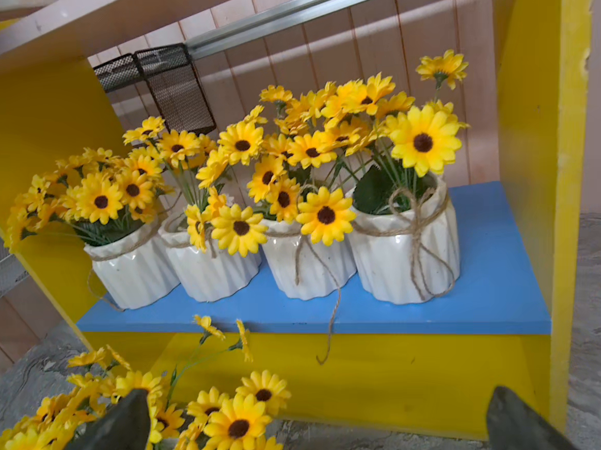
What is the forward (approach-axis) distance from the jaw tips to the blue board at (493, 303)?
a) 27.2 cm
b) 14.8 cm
b
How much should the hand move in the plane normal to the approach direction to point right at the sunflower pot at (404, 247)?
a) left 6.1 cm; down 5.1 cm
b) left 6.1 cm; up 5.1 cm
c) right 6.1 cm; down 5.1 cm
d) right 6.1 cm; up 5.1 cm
c
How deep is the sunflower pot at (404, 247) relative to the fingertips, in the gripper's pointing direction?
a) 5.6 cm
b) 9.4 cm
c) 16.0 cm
c
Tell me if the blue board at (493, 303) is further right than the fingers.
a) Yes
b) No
a
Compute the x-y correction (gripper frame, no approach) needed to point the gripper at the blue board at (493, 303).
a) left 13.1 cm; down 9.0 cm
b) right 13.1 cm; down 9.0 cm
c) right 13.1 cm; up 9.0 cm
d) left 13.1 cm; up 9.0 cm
b
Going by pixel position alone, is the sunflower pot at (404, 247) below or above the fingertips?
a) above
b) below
a
